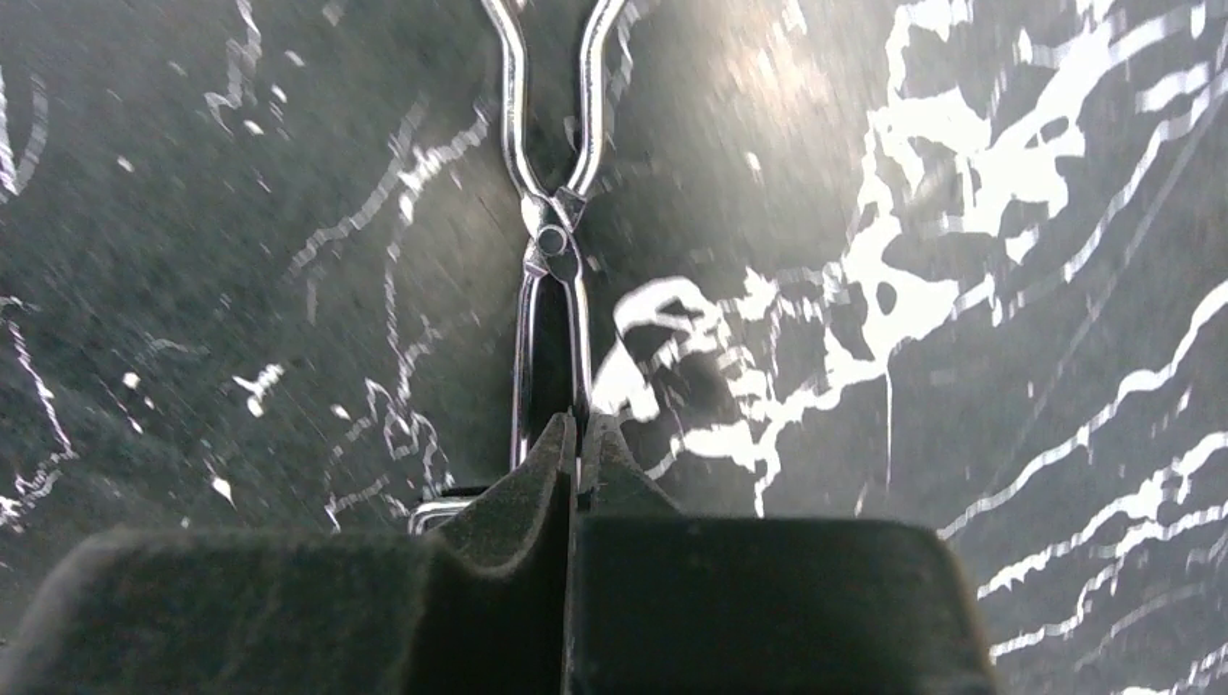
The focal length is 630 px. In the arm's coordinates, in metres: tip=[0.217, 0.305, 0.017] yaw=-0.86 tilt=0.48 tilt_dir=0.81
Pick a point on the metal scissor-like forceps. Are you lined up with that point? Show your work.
Metal scissor-like forceps: pixel (548, 239)
Going straight down, the gripper lands at: (583, 420)
Error right in the picture ≈ -0.007 m
Error up in the picture ≈ 0.044 m
Picture right, in the arm's axes = (cos(yaw), sin(yaw)) = (cos(-0.86), sin(-0.86)) = (0.652, -0.758)
Picture up, in the arm's axes = (-sin(yaw), cos(yaw)) = (0.758, 0.652)
Move = error right × picture right + error up × picture up = -0.007 × (0.652, -0.758) + 0.044 × (0.758, 0.652) = (0.029, 0.034) m
New position = tip + move = (0.217, 0.305) + (0.029, 0.034) = (0.246, 0.339) m
Distance to move = √(0.029² + 0.034²) = 0.045 m
Lined up (within 0.02 m)? 0.045 ≥ 0.02, so no
